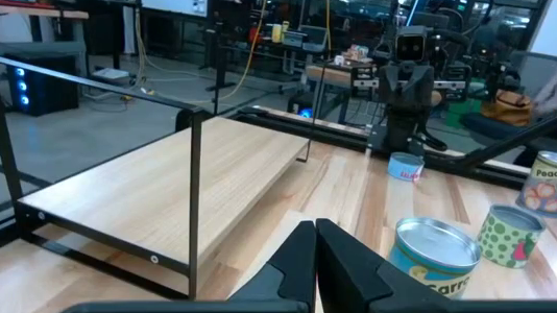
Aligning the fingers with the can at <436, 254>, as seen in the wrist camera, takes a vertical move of 9.2 cm down.
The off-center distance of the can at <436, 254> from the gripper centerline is 10.9 cm to the right.
